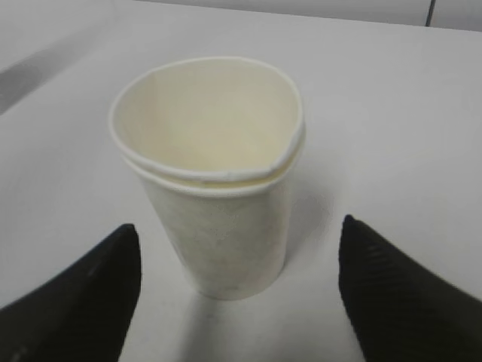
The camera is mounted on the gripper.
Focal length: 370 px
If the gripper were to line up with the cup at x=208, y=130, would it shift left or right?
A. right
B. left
B.
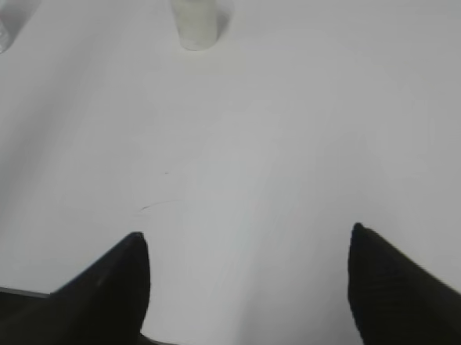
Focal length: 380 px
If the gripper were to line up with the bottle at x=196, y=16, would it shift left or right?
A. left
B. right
A.
